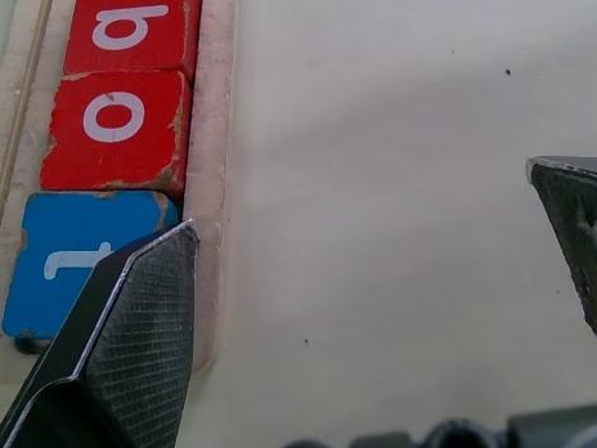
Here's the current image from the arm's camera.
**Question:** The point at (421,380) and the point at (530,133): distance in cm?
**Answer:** 7.1cm

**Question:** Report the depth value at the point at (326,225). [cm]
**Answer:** 12.1cm

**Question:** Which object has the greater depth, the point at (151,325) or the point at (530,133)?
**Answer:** The point at (530,133)

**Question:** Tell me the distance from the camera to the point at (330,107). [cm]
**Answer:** 13.2cm

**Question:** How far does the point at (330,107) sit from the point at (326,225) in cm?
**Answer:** 3.3cm

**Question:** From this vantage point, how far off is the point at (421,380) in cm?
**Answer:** 10.9cm

